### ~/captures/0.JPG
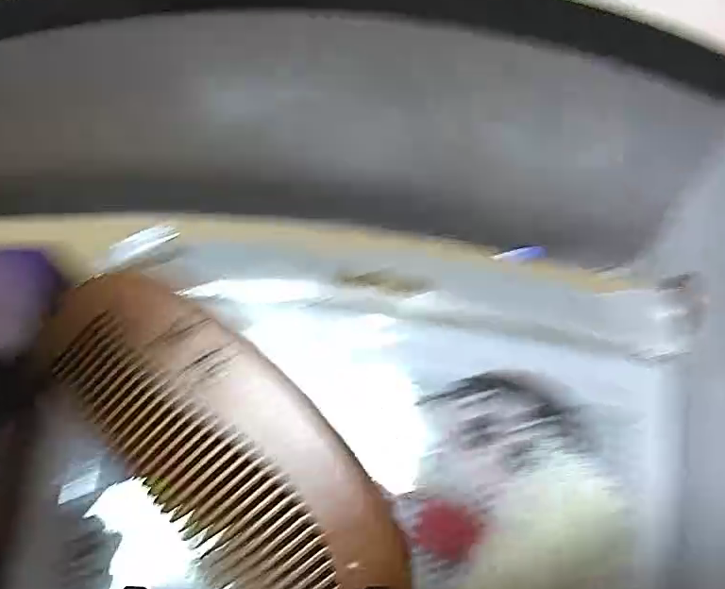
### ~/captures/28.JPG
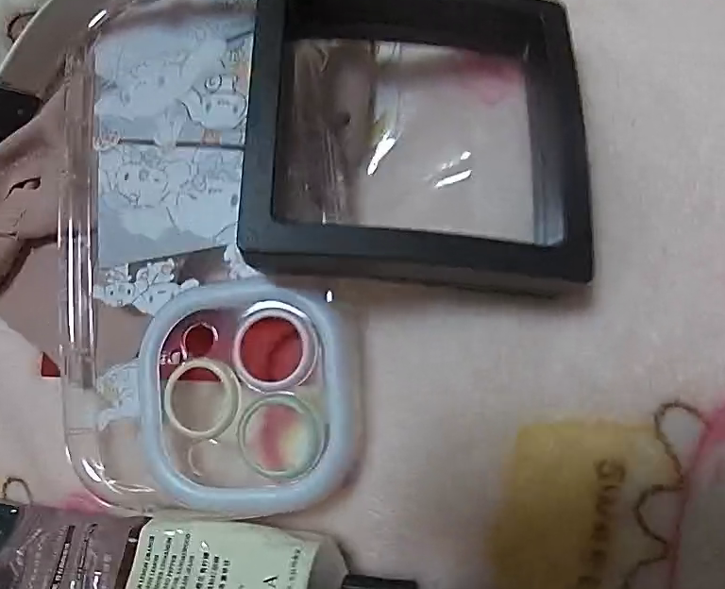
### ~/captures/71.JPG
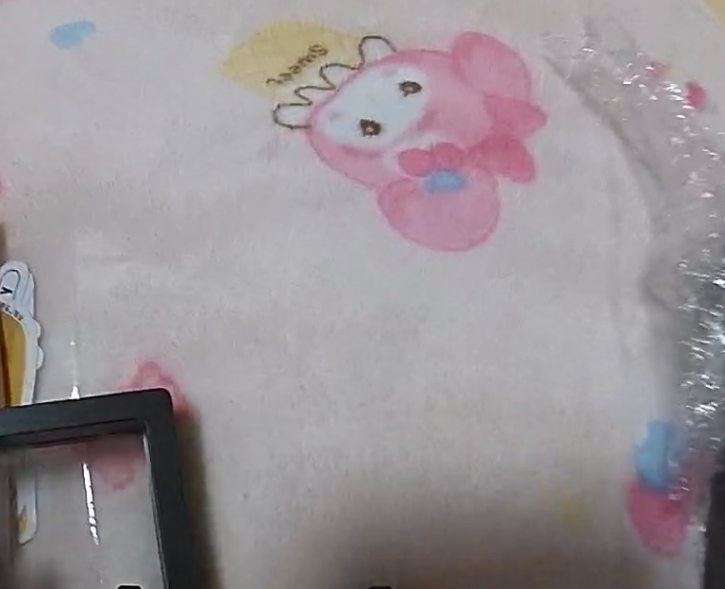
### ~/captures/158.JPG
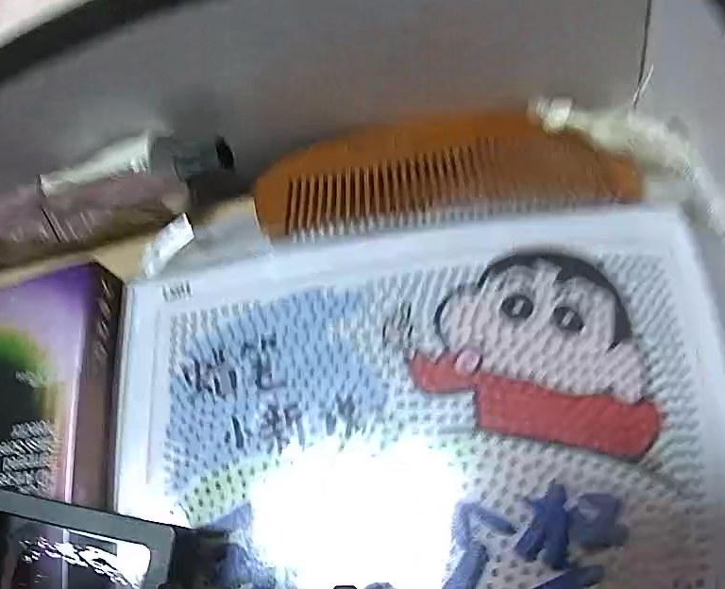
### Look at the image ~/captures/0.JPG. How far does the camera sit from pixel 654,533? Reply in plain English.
From where the picture was taken, pixel 654,533 is about 4.3 inches away.

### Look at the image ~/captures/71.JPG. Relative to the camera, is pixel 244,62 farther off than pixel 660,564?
yep

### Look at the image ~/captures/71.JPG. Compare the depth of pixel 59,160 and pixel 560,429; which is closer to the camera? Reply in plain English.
When pixel 59,160 and pixel 560,429 are compared by distance to the camera, the closer is pixel 560,429.

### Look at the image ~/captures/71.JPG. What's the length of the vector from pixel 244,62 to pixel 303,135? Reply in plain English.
Between pixel 244,62 and pixel 303,135, the distance is 1.5 inches.

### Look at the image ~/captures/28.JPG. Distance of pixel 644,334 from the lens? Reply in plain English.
From the lens, pixel 644,334 is about 4.2 inches away.

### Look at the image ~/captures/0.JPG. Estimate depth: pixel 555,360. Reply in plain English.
The scene depth at pixel 555,360 is 5.0 inches.

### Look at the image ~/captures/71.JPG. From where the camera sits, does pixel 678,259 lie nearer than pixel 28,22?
yep

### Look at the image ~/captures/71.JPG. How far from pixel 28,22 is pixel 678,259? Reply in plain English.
A straight line from pixel 678,259 to pixel 28,22 would be 9.3 inches long.

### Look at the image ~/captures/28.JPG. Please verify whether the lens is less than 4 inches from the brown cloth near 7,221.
nope

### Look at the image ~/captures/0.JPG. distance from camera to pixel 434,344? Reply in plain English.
Pixel 434,344 appears at a camera distance of 5.1 inches.

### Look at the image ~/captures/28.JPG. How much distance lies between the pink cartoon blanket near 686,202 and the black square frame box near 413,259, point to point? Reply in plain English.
A string stretched from the pink cartoon blanket near 686,202 to the black square frame box near 413,259 would measure 2.6 inches.

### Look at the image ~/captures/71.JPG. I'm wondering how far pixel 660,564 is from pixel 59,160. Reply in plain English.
The direct distance between pixel 59,160 and pixel 660,564 works out to 7.6 inches.

